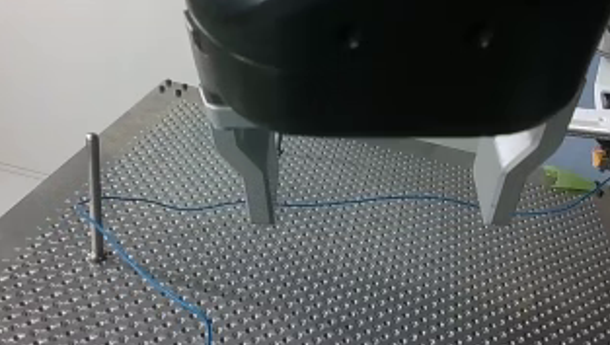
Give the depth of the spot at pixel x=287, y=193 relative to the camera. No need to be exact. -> 0.84m.
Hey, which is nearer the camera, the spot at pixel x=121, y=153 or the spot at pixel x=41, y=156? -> The spot at pixel x=121, y=153.
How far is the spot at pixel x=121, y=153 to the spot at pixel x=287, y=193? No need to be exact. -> 0.25m.
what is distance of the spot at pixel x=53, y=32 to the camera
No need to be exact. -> 1.62m.
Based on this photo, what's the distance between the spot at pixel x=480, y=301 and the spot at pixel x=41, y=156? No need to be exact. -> 1.54m.
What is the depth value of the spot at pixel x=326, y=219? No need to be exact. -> 0.80m.
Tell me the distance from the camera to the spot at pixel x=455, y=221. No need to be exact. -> 0.84m.
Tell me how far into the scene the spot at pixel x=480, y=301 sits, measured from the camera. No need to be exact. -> 0.70m.
